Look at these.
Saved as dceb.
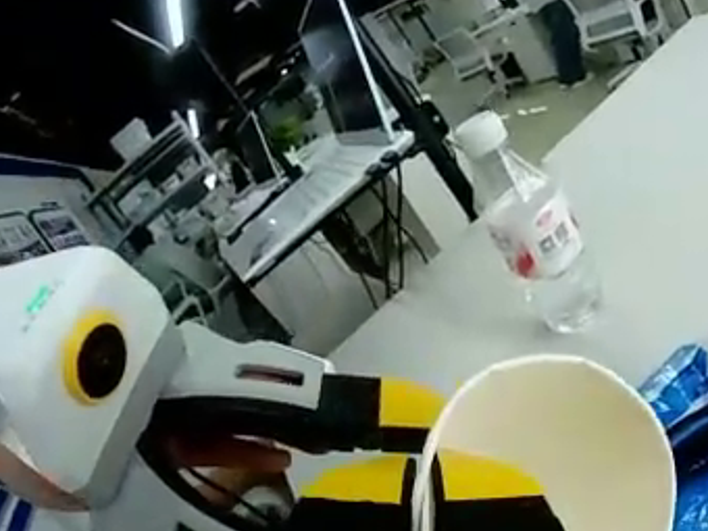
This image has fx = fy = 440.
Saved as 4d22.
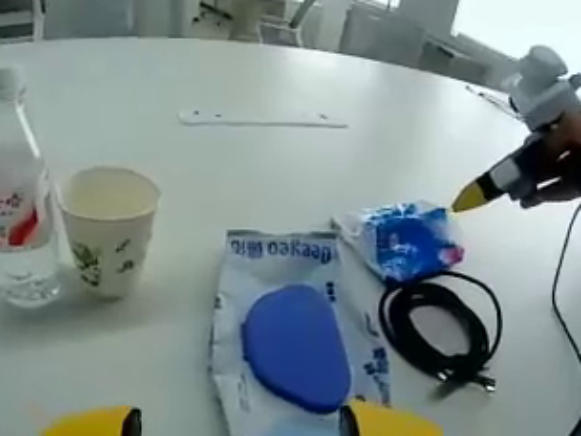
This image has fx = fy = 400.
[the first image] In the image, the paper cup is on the right.
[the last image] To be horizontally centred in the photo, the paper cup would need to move right.
